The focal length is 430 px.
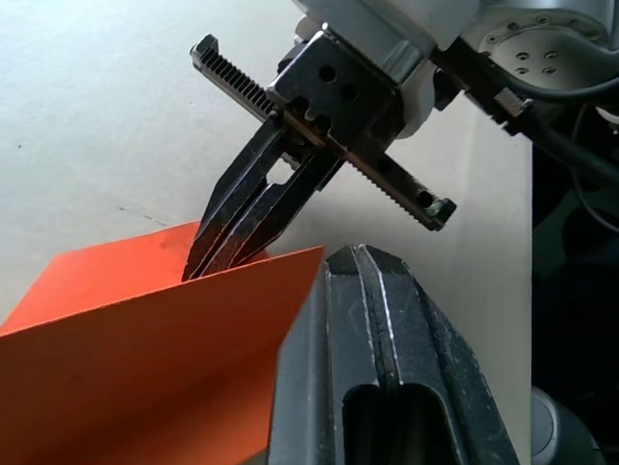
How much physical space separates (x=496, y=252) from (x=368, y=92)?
0.149 meters

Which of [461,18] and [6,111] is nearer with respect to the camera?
[461,18]

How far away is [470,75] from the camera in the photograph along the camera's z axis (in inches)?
5.59

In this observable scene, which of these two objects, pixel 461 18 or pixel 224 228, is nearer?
pixel 461 18

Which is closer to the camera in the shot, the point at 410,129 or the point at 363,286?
the point at 363,286

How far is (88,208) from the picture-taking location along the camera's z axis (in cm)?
18.0

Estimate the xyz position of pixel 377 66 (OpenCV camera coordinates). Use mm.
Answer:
(21, -50, 130)

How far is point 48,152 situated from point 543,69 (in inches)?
8.68

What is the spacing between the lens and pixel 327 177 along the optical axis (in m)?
0.158

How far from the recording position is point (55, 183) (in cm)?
18.3

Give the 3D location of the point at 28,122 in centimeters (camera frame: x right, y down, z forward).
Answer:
(-12.5, -4.9, 19.5)

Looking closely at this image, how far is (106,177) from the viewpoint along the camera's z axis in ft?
0.632

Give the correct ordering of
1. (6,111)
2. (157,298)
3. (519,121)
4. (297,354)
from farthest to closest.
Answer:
(6,111) → (519,121) → (157,298) → (297,354)

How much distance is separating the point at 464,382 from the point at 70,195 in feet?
0.572

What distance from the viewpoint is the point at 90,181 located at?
0.189 metres

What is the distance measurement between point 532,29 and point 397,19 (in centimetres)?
8.0

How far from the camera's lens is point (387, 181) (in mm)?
145

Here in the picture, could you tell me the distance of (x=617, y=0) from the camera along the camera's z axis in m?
0.174

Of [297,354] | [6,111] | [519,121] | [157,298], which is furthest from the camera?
[6,111]

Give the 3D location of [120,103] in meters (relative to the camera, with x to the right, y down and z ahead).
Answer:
(-0.094, -0.064, 0.219)

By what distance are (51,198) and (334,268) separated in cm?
15.0

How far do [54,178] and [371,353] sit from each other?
0.172 meters

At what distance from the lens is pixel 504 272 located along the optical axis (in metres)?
0.235
